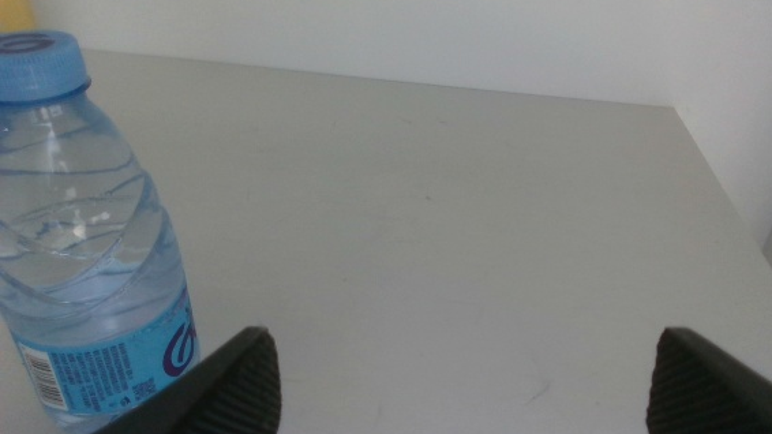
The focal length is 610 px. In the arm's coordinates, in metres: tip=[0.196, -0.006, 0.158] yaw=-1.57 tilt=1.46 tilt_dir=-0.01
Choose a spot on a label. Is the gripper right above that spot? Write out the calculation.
Label: at (98, 378)
Spot straight below the gripper: below the image
Gap right in the image ≈ -0.126 m
Gap up in the image ≈ 0.081 m
Image right, in the arm's axes = (cos(yaw), sin(yaw)) = (cos(-1.57), sin(-1.57)) = (0.001, -1.000)
Image up, in the arm's axes = (-sin(yaw), cos(yaw)) = (1.000, 0.001)
Move = gap right × image right + gap up × image up = -0.126 × (0.001, -1.000) + 0.081 × (1.000, 0.001) = (0.081, 0.126) m
Target = tip + move = (0.196, -0.006) + (0.081, 0.126) = (0.277, 0.120) m
Distance to move = √(0.081² + 0.126²) = 0.150 m
Lined up (within 0.02 m)? 0.150 ≥ 0.02, so no
